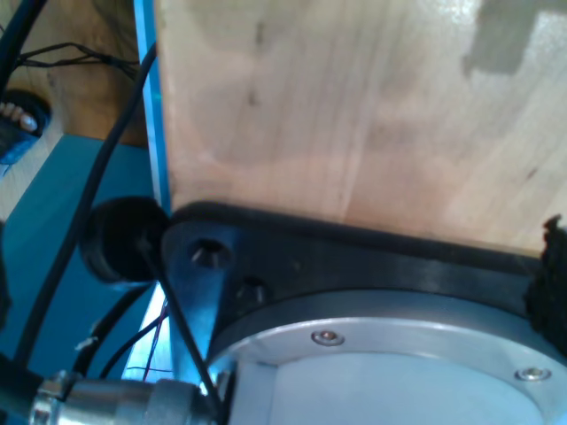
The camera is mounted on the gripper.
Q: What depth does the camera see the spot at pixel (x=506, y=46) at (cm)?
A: about 9.6 cm
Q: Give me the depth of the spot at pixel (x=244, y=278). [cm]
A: about 14.6 cm
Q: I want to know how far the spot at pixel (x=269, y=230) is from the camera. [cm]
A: about 13.2 cm
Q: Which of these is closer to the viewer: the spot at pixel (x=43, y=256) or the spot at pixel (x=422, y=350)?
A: the spot at pixel (x=422, y=350)
